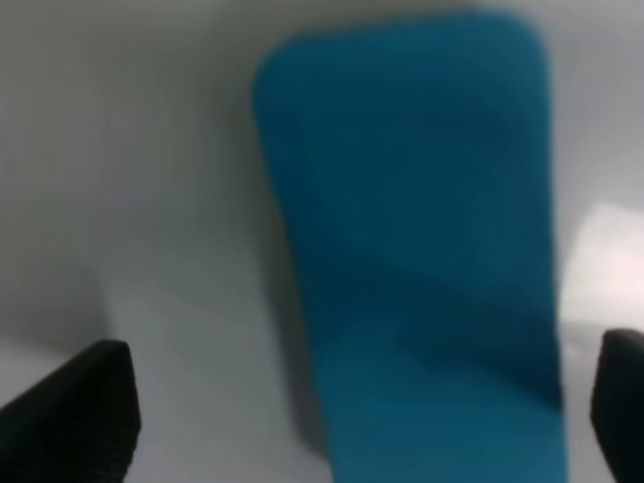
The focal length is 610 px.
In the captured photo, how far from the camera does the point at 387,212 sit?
0.130 metres

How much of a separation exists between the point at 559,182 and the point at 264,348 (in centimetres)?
8.1

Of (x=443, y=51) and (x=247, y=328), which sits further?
(x=247, y=328)

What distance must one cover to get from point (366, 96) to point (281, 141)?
20mm

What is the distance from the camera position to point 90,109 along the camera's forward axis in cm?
13.6

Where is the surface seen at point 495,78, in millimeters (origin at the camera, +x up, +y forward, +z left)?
(33, 121, -33)

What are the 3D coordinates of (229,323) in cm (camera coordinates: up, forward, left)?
(-2.0, 15.4, 2.5)

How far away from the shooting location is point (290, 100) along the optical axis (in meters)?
0.122

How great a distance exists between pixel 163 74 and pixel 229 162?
23 mm

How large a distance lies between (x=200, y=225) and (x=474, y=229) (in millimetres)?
63

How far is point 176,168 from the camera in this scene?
141 millimetres

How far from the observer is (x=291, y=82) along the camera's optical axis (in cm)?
12.1

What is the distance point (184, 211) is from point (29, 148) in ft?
0.120

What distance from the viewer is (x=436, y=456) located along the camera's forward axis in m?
0.151

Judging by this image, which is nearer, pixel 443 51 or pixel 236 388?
pixel 443 51

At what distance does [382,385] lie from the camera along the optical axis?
0.145m

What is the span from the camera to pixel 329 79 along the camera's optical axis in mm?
121

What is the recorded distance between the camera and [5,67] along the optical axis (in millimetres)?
133

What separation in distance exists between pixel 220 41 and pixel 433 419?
0.099m

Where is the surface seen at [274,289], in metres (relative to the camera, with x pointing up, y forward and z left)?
(-0.011, 0.149, 0.013)
